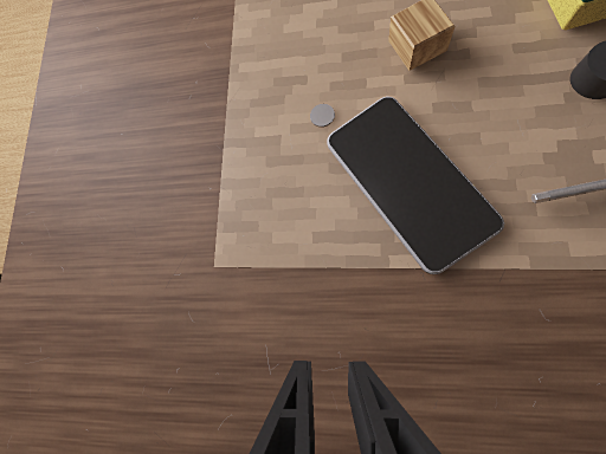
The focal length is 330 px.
Q: The coin at (322, 115) is how far from the camera? I need it in cm.
A: 31.5
Q: i need the depth for the phone at (414, 186)
I need it in cm.
A: 27.9
Q: So how far away from us is the point at (324, 434) in this picture? I need it in cm.
A: 25.9
Q: How far is the cap at (591, 73) from where the picture was taken? I need it in cm.
A: 25.9
